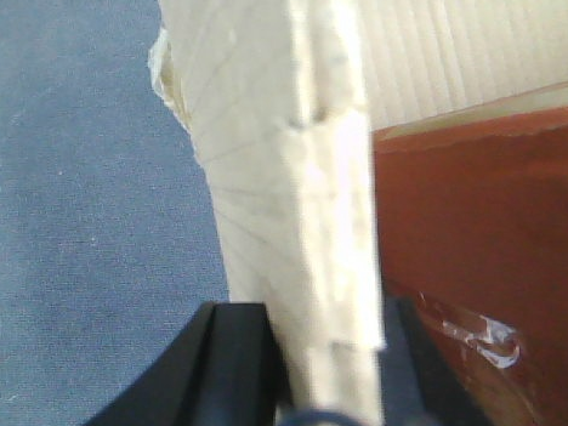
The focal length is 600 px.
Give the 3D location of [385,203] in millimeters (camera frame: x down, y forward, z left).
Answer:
(-3, 206, -35)

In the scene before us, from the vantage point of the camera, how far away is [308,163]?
0.077 m

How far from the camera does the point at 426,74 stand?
257 millimetres

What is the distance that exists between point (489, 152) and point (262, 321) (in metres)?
0.079

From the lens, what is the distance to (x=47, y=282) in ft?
1.584

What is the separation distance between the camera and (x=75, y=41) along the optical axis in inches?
22.54

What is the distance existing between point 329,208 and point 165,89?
165 millimetres

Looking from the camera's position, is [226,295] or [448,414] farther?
[226,295]

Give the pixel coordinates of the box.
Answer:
(274, 121)

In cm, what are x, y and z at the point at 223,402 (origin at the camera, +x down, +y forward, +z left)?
(2.6, 8.5, 0.8)

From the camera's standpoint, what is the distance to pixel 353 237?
0.253ft

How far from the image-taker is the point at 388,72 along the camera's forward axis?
0.837ft

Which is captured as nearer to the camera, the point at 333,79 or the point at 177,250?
the point at 333,79

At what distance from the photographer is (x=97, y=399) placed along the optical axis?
0.462 m

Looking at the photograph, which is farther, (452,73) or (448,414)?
(452,73)

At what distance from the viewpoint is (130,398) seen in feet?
0.267

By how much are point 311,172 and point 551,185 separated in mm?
76

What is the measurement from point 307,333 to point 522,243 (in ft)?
0.291
